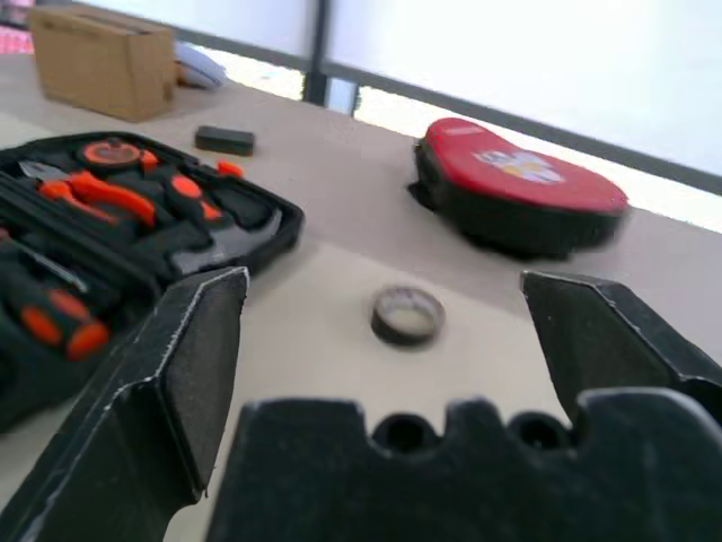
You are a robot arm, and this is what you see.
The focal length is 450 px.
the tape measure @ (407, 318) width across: 5.3 centimeters.
